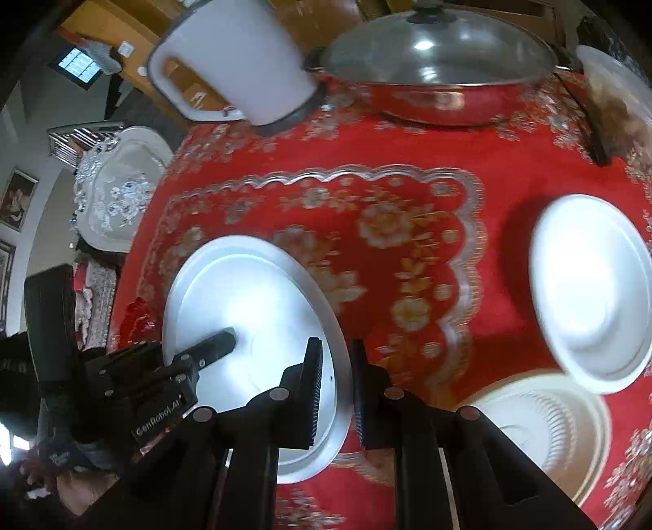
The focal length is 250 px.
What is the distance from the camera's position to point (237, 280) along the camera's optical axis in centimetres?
14.3

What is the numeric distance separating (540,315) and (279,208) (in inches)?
10.29

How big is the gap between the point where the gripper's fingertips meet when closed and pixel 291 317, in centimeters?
3.6

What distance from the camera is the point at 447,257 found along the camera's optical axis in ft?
0.587

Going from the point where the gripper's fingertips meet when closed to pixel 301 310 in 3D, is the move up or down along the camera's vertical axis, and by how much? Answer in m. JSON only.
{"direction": "up", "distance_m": 0.019}

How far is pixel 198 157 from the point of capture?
440mm

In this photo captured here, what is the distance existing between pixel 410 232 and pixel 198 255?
16.0 centimetres

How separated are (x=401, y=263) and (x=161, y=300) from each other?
0.372m

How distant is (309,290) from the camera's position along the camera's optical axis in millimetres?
110

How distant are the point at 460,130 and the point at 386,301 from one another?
0.192m

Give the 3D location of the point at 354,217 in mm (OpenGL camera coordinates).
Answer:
(20, 58, -225)

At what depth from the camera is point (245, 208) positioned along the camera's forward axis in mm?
298

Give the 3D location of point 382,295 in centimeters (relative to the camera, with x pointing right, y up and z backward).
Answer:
(3.9, -1.2, -19.4)

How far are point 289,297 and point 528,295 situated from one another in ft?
0.556

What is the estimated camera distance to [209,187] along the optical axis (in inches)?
14.40

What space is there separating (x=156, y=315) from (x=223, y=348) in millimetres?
223

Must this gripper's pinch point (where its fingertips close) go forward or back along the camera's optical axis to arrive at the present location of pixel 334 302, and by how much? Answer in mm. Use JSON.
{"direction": "forward", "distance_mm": 81}

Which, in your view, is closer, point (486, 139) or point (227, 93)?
point (486, 139)

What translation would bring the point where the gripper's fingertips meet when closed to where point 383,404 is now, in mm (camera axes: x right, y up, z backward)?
(15, -4, 56)

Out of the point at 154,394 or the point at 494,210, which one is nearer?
the point at 154,394

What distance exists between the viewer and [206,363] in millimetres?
149

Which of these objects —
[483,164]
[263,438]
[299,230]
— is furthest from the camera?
[299,230]

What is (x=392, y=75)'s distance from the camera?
0.248m

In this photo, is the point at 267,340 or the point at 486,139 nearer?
the point at 267,340

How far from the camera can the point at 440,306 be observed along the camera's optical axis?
17.2 centimetres

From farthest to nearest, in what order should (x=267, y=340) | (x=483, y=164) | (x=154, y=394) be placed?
(x=483, y=164) → (x=267, y=340) → (x=154, y=394)

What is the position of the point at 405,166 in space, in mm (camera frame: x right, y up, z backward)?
(70, 109, -216)
